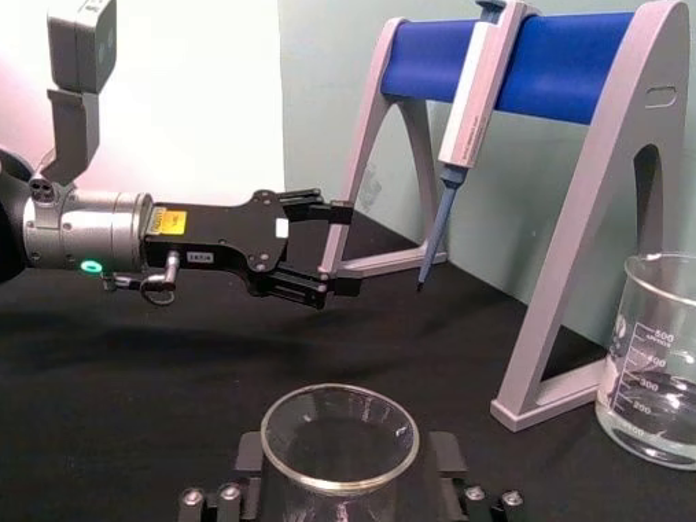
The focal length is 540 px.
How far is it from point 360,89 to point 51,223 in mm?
556

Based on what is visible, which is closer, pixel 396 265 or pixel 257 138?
pixel 396 265

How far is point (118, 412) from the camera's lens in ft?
1.250

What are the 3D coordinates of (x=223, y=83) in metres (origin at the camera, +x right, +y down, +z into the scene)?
(-0.234, -0.332, 1.012)

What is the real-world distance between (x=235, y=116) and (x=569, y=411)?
84.2cm

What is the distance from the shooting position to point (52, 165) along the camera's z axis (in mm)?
315

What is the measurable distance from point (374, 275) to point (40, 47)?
69.9cm

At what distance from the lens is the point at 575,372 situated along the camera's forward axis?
425 millimetres

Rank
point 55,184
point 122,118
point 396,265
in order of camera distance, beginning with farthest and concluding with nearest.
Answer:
1. point 122,118
2. point 396,265
3. point 55,184

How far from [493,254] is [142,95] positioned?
2.310 ft

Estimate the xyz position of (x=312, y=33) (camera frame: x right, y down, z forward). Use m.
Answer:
(-0.060, -0.375, 0.901)

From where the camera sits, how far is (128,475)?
0.324m

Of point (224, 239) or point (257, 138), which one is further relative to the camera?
point (257, 138)

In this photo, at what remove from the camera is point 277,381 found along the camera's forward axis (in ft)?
1.390

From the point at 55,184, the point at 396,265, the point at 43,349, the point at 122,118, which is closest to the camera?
the point at 55,184

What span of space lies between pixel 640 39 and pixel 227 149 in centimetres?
85.1

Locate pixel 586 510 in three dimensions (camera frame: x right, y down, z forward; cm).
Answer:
(13.9, 14.5, 31.4)

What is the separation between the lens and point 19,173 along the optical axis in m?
0.374

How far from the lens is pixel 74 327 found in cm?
49.7

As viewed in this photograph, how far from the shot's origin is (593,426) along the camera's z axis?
1.264 ft

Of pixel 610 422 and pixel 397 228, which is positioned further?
pixel 397 228

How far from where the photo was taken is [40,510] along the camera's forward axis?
0.974 feet

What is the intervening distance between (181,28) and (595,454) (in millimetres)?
921
